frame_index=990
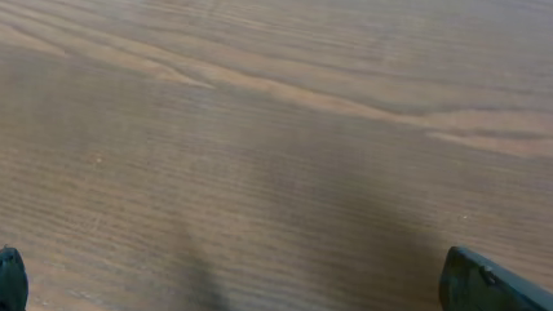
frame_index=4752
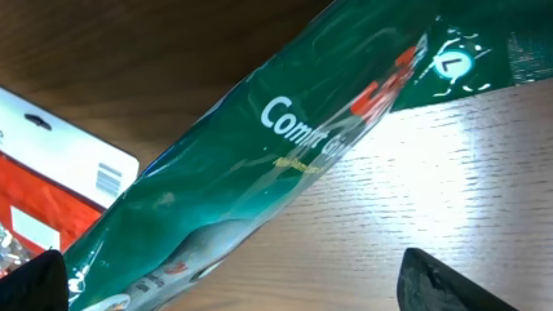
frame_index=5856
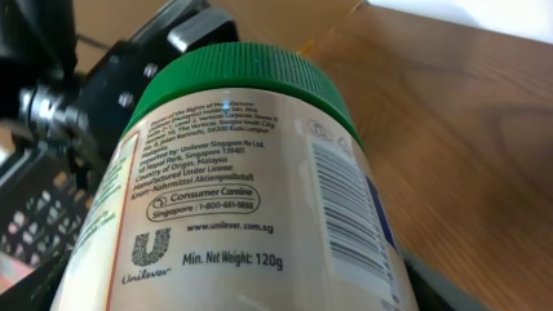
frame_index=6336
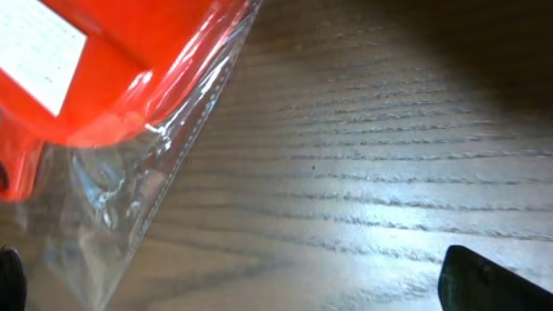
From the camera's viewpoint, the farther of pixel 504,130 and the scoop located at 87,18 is the scoop located at 87,18.
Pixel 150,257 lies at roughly 0.217 m from the camera.
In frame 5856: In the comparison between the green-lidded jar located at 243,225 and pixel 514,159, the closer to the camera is the green-lidded jar located at 243,225.
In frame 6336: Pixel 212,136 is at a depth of 0.180 m.
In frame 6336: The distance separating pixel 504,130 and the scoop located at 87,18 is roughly 0.158 m.
